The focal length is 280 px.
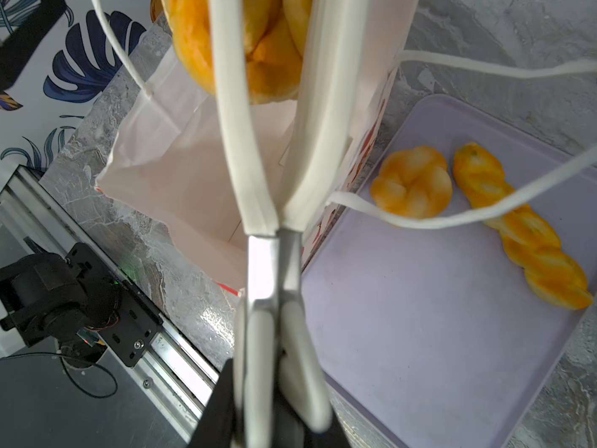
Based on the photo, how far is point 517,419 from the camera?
343 mm

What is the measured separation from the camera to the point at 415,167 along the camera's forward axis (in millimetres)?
369

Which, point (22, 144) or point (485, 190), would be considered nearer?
point (485, 190)

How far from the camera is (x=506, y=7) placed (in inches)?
16.90

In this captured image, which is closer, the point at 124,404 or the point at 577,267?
the point at 577,267

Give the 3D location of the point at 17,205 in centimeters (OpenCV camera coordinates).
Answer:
(-51.6, -3.0, 46.9)

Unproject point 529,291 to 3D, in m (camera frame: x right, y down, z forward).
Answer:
(0.270, 0.074, 0.365)

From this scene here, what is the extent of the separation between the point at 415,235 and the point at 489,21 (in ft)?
1.026

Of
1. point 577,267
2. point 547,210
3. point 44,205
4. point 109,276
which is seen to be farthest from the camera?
point 44,205

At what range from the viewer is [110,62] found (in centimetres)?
53.5

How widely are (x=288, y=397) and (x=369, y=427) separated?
35.6cm

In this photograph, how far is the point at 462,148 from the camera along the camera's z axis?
1.254 feet

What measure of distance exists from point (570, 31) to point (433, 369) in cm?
45.8

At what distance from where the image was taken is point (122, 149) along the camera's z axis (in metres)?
0.176

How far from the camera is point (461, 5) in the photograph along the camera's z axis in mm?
437

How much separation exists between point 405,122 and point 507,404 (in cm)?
33.8

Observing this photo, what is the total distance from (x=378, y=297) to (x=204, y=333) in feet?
0.803

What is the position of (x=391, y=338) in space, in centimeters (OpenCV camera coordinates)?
(11.3, 13.2, 37.0)

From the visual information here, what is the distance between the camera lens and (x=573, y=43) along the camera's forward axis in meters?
0.411

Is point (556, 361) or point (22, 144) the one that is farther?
point (22, 144)

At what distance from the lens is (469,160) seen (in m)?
0.372

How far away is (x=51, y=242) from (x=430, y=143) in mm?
623

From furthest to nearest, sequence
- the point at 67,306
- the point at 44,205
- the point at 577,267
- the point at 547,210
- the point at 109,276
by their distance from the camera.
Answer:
the point at 44,205, the point at 109,276, the point at 547,210, the point at 577,267, the point at 67,306
